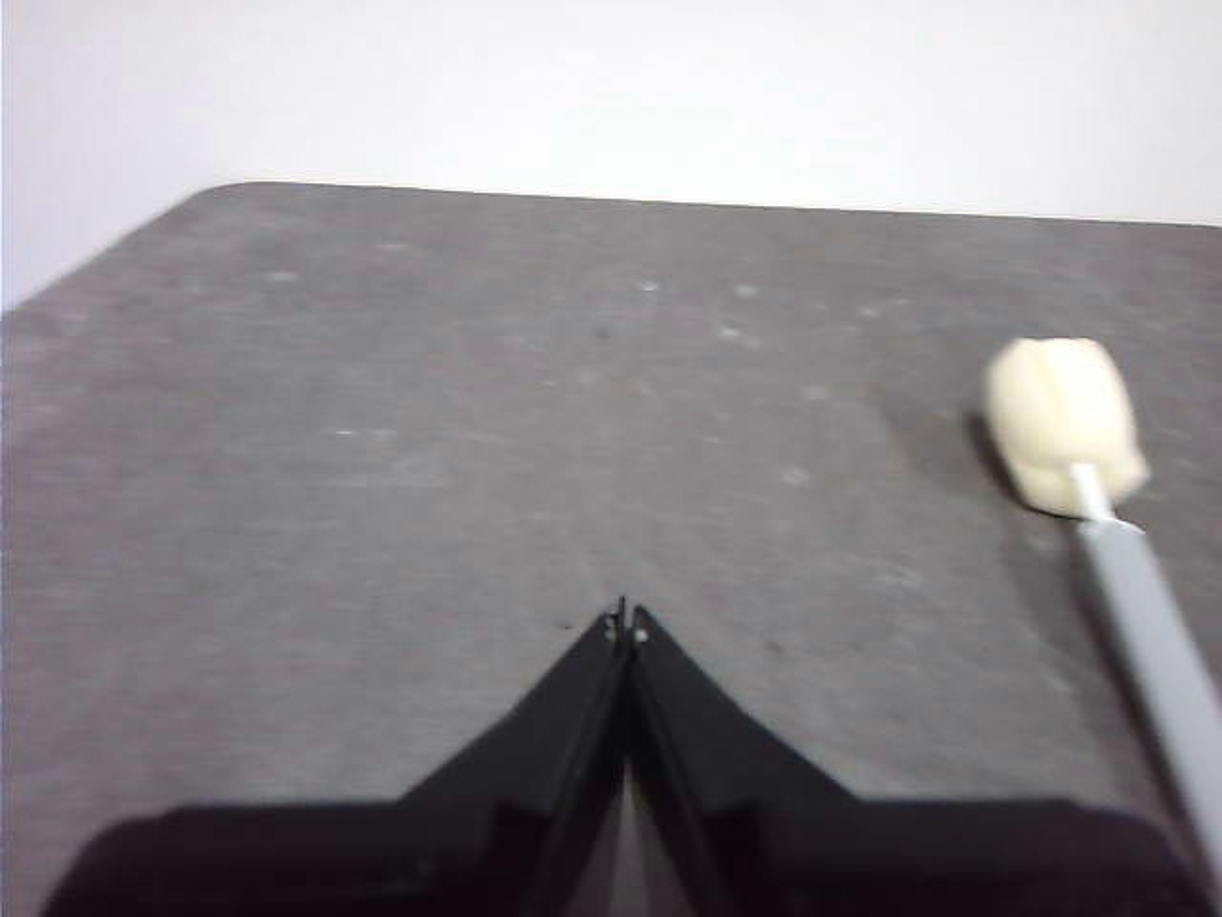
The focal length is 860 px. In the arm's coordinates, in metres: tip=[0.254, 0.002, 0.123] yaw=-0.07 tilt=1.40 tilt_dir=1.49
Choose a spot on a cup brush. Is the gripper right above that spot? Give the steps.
Cup brush: at (1089, 497)
Going straight down, the gripper lands: below the picture
Gap right in the picture ≈ 0.190 m
Gap up in the picture ≈ 0.190 m
Picture right, in the arm's axes = (cos(yaw), sin(yaw)) = (cos(-0.07), sin(-0.07)) = (0.998, -0.070)
Picture up, in the arm's axes = (-sin(yaw), cos(yaw)) = (0.070, 0.998)
Move = gap right * picture right + gap up * picture up = 0.190 * (0.998, -0.070) + 0.190 * (0.070, 0.998) = (0.203, 0.176) m
New position = tip + move = (0.254, 0.002) + (0.203, 0.176) = (0.457, 0.178) m
Distance to move = sqrt(0.203^2 + 0.176^2) = 0.269 m
Lined up (within 0.02 m)? 0.269 >= 0.02, so no
